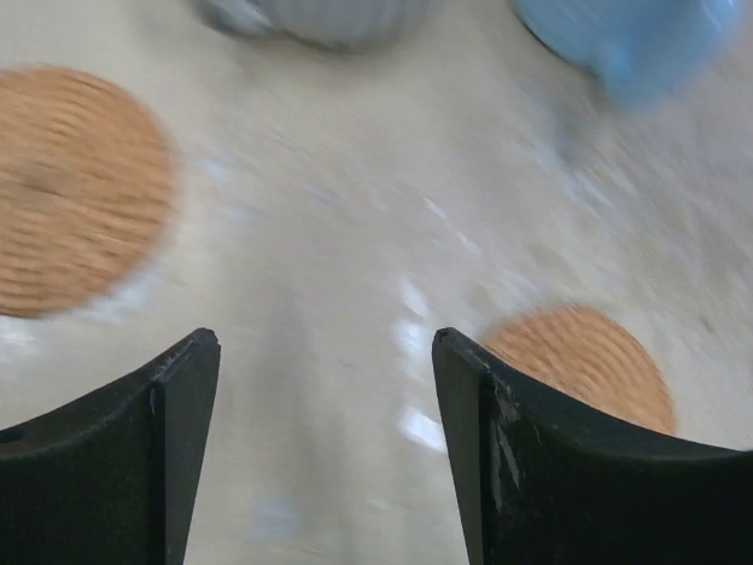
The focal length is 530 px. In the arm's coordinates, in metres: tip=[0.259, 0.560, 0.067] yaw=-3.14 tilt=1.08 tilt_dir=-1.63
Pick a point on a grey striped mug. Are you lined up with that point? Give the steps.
Grey striped mug: pixel (340, 16)
Where the gripper would land if lowered straight down: (308, 351)
Error right in the picture ~ 0.009 m
Error up in the picture ~ 0.130 m
Picture right, in the arm's axes = (cos(yaw), sin(yaw)) = (cos(-3.14), sin(-3.14)) = (-1.000, -0.002)
Picture up, in the arm's axes = (-sin(yaw), cos(yaw)) = (0.002, -1.000)
Move = error right * picture right + error up * picture up = 0.009 * (-1.000, -0.002) + 0.130 * (0.002, -1.000) = (-0.009, -0.130) m
Target = tip + move = (0.259, 0.560) + (-0.009, -0.130) = (0.250, 0.430) m
Length of the move = sqrt((-0.009)**2 + (-0.130)**2) = 0.130 m
Lined up (within 0.02 m)? 0.130 >= 0.02, so no
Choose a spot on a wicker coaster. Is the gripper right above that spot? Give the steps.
Wicker coaster: pixel (31, 193)
Where the gripper would land if lowered straight down: (308, 351)
Error right in the picture ~ -0.114 m
Error up in the picture ~ 0.062 m
Picture right, in the arm's axes = (cos(yaw), sin(yaw)) = (cos(-3.14), sin(-3.14)) = (-1.000, -0.002)
Picture up, in the arm's axes = (-sin(yaw), cos(yaw)) = (0.002, -1.000)
Move = error right * picture right + error up * picture up = -0.114 * (-1.000, -0.002) + 0.062 * (0.002, -1.000) = (0.114, -0.062) m
Target = tip + move = (0.259, 0.560) + (0.114, -0.062) = (0.373, 0.498) m
Length of the move = sqrt(0.114**2 + (-0.062)**2) = 0.130 m
Lined up (within 0.02 m)? 0.130 >= 0.02, so no
